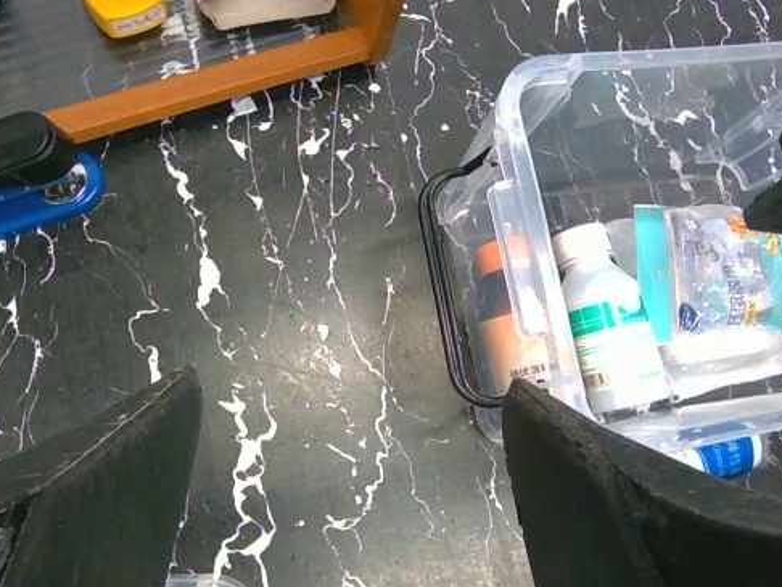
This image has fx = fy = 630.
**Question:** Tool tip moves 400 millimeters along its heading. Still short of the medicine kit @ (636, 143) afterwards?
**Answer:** No

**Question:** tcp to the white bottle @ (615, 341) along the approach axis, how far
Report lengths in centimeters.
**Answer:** 11.4

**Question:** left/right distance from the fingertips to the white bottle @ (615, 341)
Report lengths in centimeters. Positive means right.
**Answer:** +13.3

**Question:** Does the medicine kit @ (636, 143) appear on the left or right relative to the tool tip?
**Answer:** right

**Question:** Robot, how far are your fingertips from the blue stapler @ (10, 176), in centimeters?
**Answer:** 22.8

